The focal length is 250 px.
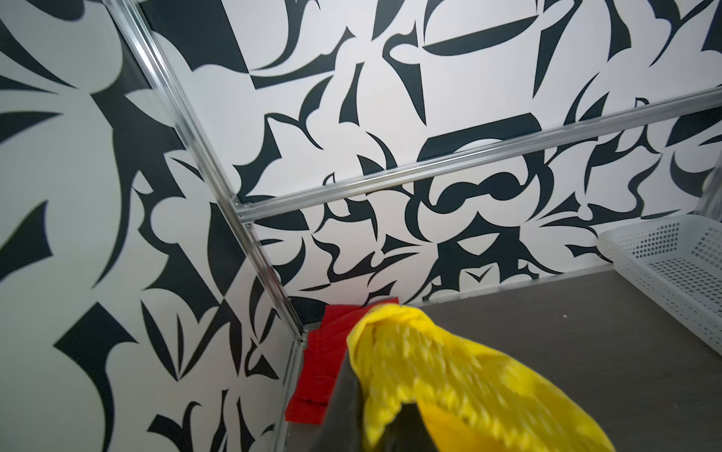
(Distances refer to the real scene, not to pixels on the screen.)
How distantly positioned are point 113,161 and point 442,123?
23.25 inches

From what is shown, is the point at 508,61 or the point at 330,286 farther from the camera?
the point at 330,286

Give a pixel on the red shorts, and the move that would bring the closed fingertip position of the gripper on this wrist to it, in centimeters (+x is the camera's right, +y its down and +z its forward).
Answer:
[324, 364], offset (-11.1, 29.8, 54.9)

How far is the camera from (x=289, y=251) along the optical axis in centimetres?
71.3

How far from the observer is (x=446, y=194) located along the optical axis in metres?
0.65

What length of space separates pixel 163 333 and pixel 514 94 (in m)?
0.77

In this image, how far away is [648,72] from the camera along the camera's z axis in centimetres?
52.2

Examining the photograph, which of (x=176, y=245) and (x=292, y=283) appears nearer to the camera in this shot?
(x=176, y=245)

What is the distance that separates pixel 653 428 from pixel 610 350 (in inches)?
5.51

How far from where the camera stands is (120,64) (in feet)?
1.38

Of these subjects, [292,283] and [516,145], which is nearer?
[516,145]

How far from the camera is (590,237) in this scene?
718 mm

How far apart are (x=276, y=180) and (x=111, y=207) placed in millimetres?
300

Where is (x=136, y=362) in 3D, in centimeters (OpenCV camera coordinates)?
(-33.1, 19.2, 36.0)

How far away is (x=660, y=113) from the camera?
21.59 inches

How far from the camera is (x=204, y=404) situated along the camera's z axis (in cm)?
45.8

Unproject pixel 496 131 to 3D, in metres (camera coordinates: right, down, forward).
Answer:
(0.290, -0.182, 0.571)

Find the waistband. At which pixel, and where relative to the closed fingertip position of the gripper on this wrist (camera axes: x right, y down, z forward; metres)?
(390, 353), offset (0.008, -0.011, -0.014)

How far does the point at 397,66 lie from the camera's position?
0.50 m
